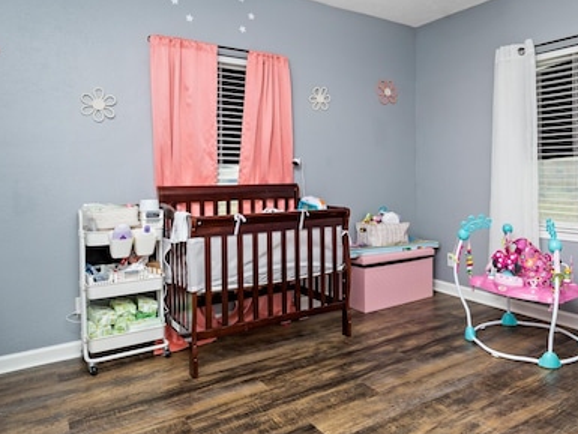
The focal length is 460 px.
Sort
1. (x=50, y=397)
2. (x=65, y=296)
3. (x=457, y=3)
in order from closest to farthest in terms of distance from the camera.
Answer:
(x=50, y=397) → (x=65, y=296) → (x=457, y=3)

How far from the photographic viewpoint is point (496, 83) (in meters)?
3.45

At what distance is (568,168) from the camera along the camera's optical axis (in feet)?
10.1

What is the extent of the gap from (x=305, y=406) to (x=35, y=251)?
73.5 inches

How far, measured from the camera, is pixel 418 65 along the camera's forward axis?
4.35 metres

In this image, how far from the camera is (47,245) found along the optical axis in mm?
3008

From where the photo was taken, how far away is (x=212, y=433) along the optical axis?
209 cm

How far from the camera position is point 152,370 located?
2.80 m

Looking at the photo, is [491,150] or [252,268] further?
[491,150]

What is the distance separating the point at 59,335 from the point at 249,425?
1558 millimetres

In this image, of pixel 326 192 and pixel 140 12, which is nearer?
pixel 140 12

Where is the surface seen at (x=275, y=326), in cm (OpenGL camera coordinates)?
(-7, -78, -341)

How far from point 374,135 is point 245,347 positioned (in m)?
2.22

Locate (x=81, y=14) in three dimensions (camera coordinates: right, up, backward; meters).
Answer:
(-1.27, 1.28, -2.99)

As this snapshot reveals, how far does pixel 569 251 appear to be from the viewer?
124 inches

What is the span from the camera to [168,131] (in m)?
3.24

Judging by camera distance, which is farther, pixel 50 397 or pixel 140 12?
pixel 140 12

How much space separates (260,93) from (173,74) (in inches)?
25.7

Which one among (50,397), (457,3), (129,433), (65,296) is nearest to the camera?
(129,433)

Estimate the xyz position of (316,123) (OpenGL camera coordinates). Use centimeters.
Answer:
(25, 80, -387)

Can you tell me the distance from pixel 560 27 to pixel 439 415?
2.81 meters

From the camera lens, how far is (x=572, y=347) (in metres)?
2.77

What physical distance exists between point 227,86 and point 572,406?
2.98 metres
